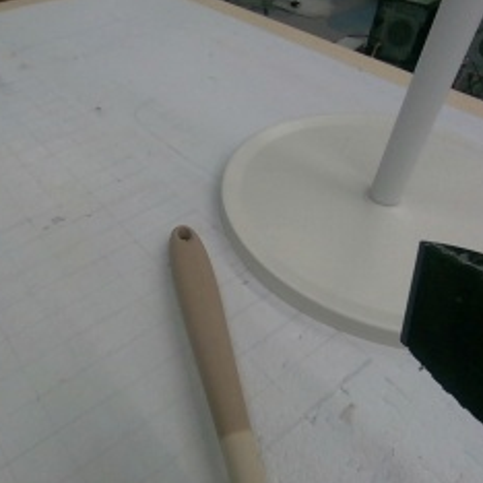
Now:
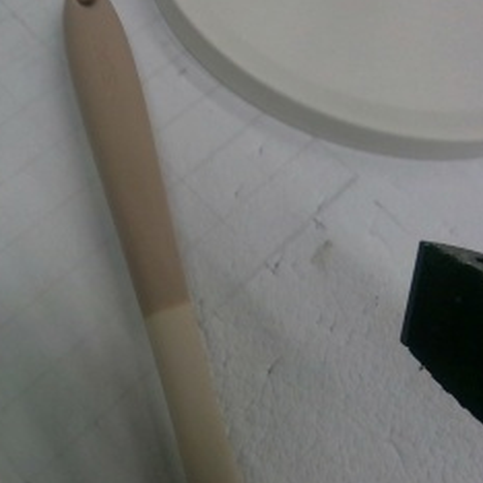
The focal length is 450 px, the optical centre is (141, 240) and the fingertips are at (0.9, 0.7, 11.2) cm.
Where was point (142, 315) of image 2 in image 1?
[217, 437]
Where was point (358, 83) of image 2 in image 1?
[365, 295]
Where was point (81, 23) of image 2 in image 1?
[181, 249]
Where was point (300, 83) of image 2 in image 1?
[325, 293]
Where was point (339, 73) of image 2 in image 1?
[351, 288]
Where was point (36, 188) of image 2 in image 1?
[145, 351]
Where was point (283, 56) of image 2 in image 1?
[313, 276]
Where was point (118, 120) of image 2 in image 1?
[203, 310]
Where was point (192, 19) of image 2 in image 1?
[252, 250]
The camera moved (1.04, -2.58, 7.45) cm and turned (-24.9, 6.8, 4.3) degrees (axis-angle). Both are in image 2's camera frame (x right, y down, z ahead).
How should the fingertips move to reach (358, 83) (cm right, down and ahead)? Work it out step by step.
Same point in image 1: (365, 295)
Lens distortion: small
Without the rotation = (365, 295) rotated by (24.9, -6.8, -4.3) degrees = (306, 81)
Disparity in x = 306 - 358 = -52 px
Pixels from centre = 306 - 141 = 165 px
Depth = (focal length * move right - pixels from centre * move ahead) / disparity = (450 * 1.04 - 165 * 7.45) / (-52) = (468 - 1229.25) / (-52) = -761.25 / (-52) = 14.6 cm
Right of the camera = (x - centre x) * depth / focal length = (358 - 141) * 14.6 / 450 = 7.0 cm
Down from the camera = (y - centre y) * depth / focal length = (83 - 240) * 14.6 / 450 = -5.1 cm
Offset = (right, down, depth) - fingertips = (7.0, -5.1, 14.6) - (0.9, 0.7, 11.2) = (6.1, -5.8, 3.4) cm
Between the fingers? no
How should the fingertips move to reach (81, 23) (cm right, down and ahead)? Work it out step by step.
Same point in image 1: (181, 249)
Lens distortion: small
Without the rotation = (181, 249) rotated by (24.9, -6.8, -4.3) degrees = (121, 41)
Disparity in x = 121 - 81 = 40 px
Pixels from centre = 121 - 141 = -20 px
Depth = (focal length * move right - pixels from centre * move ahead) / disparity = (450 * 1.04 - (-20) * 7.45) / 40 = (468 - (-149)) / 40 = 617 / 40 = 15.4 cm
Right of the camera = (x - centre x) * depth / focal length = (81 - 141) * 15.4 / 450 = -2.1 cm
Down from the camera = (y - centre y) * depth / focal length = (23 - 240) * 15.4 / 450 = -7.4 cm
Offset = (right, down, depth) - fingertips = (-2.1, -7.4, 15.4) - (0.9, 0.7, 11.2) = (-3.0, -8.1, 4.2) cm
Between the fingers? no
